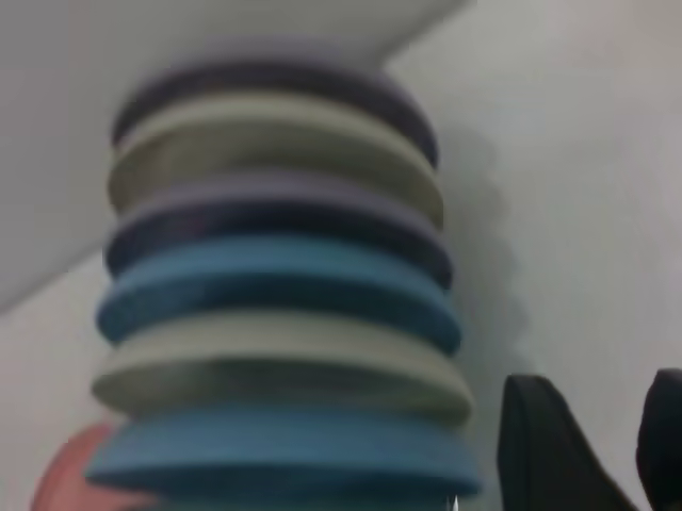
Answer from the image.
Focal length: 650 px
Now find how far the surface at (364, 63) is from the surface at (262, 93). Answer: ~211 mm.
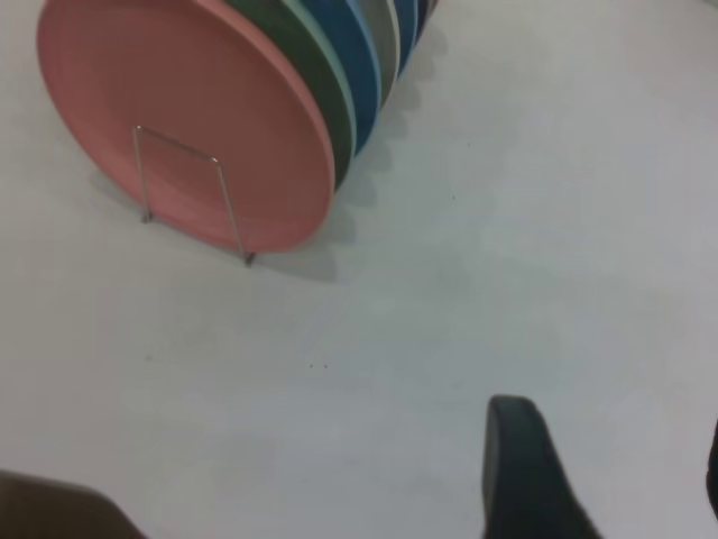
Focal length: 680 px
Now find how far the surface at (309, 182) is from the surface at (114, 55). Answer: ~138 mm.
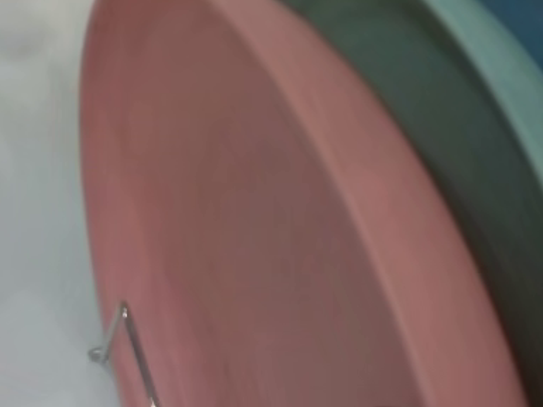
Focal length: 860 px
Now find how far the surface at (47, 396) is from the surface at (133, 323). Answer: ~47 mm.
